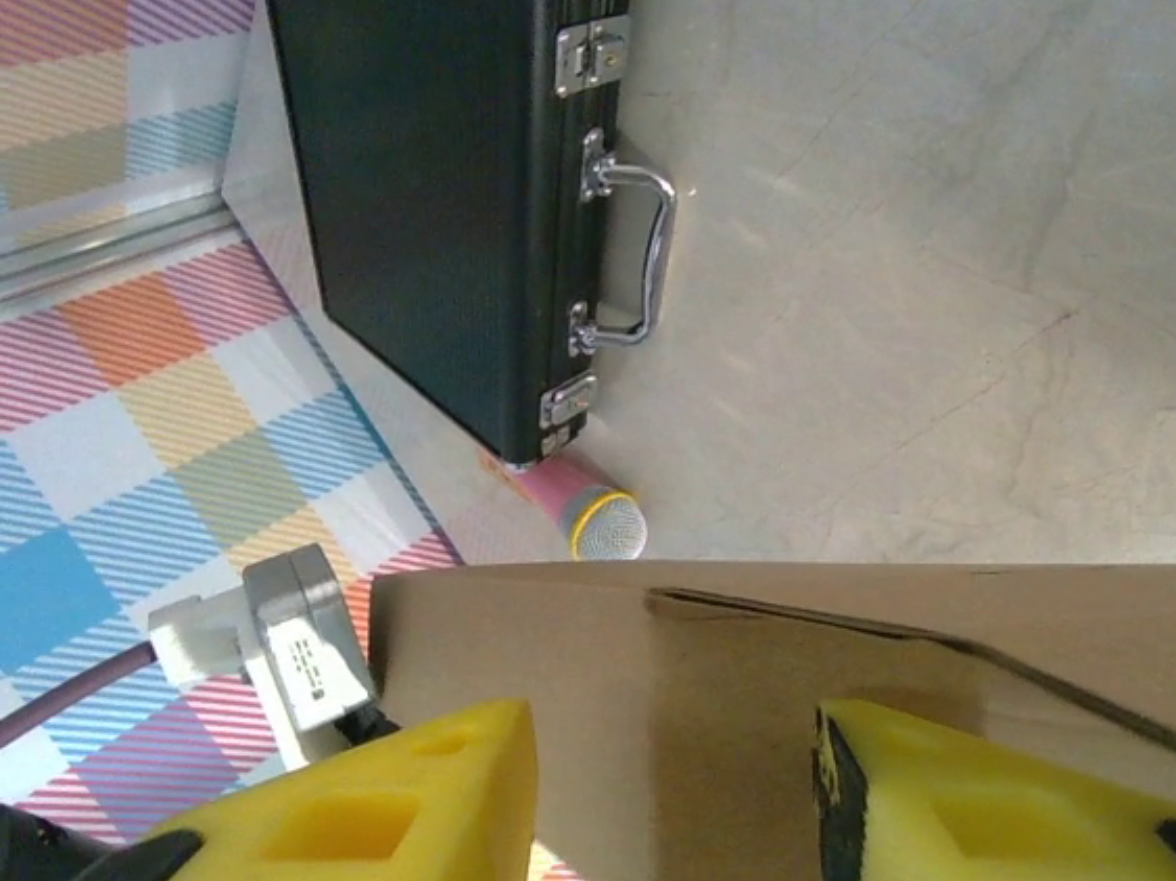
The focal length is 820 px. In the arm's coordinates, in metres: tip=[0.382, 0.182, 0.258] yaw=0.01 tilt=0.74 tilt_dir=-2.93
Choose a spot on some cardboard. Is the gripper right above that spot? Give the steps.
Cardboard: pixel (629, 654)
Going straight down, the gripper lands at: (743, 670)
Error right in the picture ≈ -0.016 m
Error up in the picture ≈ -0.006 m
Picture right, in the arm's axes = (cos(yaw), sin(yaw)) = (cos(0.01), sin(0.01)) = (1.000, 0.010)
Picture up, in the arm's axes = (-sin(yaw), cos(yaw)) = (-0.010, 1.000)
Move = error right × picture right + error up × picture up = -0.016 × (1.000, 0.010) + (-0.006) × (-0.010, 1.000) = (-0.016, -0.006) m
New position = tip + move = (0.382, 0.182) + (-0.016, -0.006) = (0.366, 0.176) m
Distance to move = √((-0.016)² + (-0.006)²) = 0.017 m
Lined up (within 0.02 m)? 0.017 < 0.02, so yes
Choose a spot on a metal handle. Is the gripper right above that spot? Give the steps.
Metal handle: pixel (606, 174)
Going straight down, the gripper lands at: (743, 670)
Error right in the picture ≈ -0.230 m
Error up in the picture ≈ -0.030 m, after correcting for the viewing angle (in raw pixels, the point is above the landing spot)
Picture right, in the arm's axes = (cos(yaw), sin(yaw)) = (cos(0.01), sin(0.01)) = (1.000, 0.010)
Picture up, in the arm's axes = (-sin(yaw), cos(yaw)) = (-0.010, 1.000)
Move = error right × picture right + error up × picture up = -0.230 × (1.000, 0.010) + (-0.030) × (-0.010, 1.000) = (-0.230, -0.032) m
New position = tip + move = (0.382, 0.182) + (-0.230, -0.032) = (0.152, 0.150) m
Distance to move = √((-0.230)² + (-0.032)²) = 0.232 m
Lined up (within 0.02 m)? 0.232 ≥ 0.02, so no
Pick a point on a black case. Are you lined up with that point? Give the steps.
Black case: pixel (443, 143)
Going straight down, the gripper lands at: (743, 670)
Error right in the picture ≈ -0.295 m
Error up in the picture ≈ -0.017 m, after correcting for the viewing angle (in raw pixels, the point is above the landing spot)
Picture right, in the arm's axes = (cos(yaw), sin(yaw)) = (cos(0.01), sin(0.01)) = (1.000, 0.010)
Picture up, in the arm's axes = (-sin(yaw), cos(yaw)) = (-0.010, 1.000)
Move = error right × picture right + error up × picture up = -0.295 × (1.000, 0.010) + (-0.017) × (-0.010, 1.000) = (-0.295, -0.020) m
New position = tip + move = (0.382, 0.182) + (-0.295, -0.020) = (0.087, 0.162) m
Distance to move = √((-0.295)² + (-0.020)²) = 0.296 m
Lined up (within 0.02 m)? 0.296 ≥ 0.02, so no
